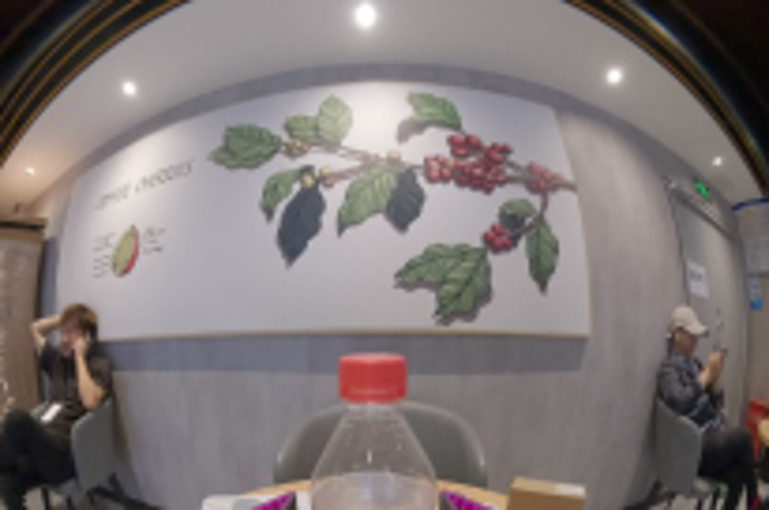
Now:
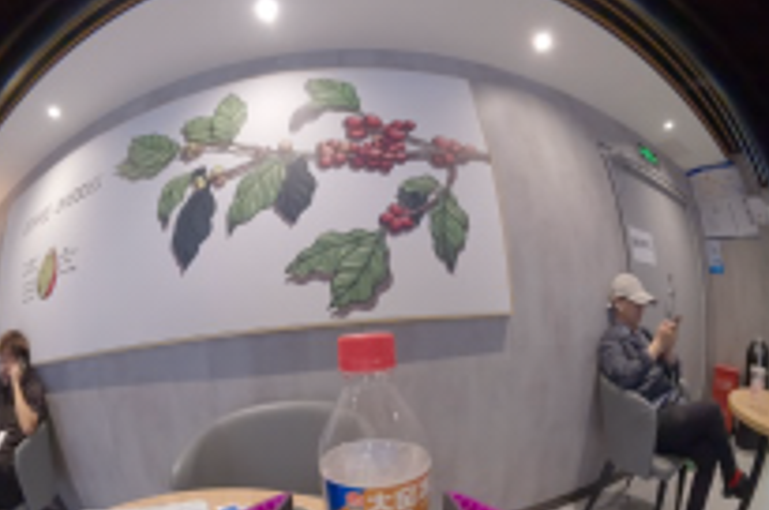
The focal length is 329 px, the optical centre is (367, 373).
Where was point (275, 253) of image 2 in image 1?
[385, 258]
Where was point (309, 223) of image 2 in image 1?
[418, 233]
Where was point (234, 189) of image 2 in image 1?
[343, 191]
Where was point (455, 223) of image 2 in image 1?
[548, 247]
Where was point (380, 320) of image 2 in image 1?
[478, 332]
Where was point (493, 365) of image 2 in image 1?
[571, 383]
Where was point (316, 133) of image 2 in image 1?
[423, 146]
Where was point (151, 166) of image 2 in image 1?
[252, 158]
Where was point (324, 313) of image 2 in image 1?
[429, 320]
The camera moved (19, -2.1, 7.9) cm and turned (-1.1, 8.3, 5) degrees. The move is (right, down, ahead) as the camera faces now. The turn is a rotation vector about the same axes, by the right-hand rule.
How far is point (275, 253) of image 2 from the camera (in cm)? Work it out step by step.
Match in image 1: (385, 258)
Lens distortion: too large to triangulate
Estimated depth ≈ 111.0 cm
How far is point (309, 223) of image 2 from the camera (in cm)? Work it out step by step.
Match in image 1: (418, 233)
Lens distortion: too large to triangulate
Estimated depth ≈ 110.6 cm
